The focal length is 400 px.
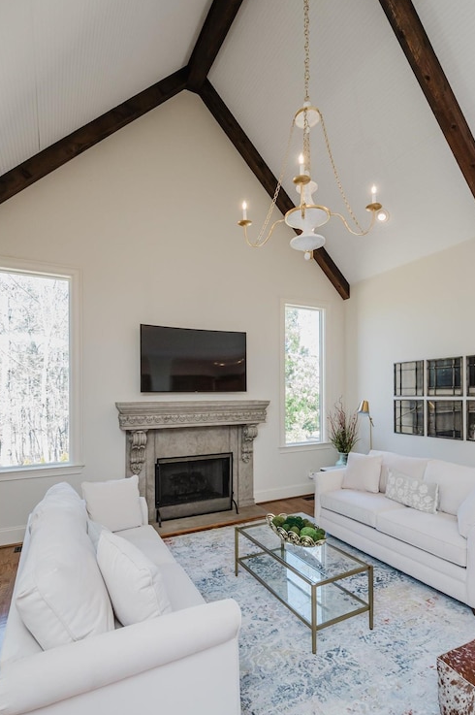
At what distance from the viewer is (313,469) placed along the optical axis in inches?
220

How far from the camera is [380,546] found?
316 cm

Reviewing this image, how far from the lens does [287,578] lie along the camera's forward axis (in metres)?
2.75

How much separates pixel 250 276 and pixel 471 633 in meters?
4.32

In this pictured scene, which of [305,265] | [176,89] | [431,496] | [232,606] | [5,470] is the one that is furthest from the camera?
[305,265]

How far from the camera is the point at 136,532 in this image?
2.97 metres

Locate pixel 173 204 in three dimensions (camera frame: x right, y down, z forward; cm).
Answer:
(-75, -178, 495)

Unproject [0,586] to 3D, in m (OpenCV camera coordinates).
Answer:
(-1.85, 1.80, 3.08)

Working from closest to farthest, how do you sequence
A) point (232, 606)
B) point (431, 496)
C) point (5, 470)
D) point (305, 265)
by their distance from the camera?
point (232, 606)
point (431, 496)
point (5, 470)
point (305, 265)

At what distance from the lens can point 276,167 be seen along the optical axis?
17.1ft

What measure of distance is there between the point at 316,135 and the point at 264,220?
4.17ft

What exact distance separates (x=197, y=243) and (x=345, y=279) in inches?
90.8

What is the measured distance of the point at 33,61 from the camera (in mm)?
2922

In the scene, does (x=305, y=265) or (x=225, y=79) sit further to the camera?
(x=305, y=265)

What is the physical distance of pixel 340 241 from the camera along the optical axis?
5510 mm

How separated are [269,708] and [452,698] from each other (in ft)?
2.70

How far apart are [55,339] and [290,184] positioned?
3.45 m

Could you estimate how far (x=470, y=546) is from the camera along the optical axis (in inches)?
96.8

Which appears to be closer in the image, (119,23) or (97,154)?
(119,23)

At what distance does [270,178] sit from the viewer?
535cm

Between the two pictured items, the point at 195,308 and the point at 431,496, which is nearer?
the point at 431,496

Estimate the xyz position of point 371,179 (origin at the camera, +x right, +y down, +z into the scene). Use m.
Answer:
(1.50, -1.95, 4.57)

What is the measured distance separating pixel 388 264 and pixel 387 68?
2.17 meters
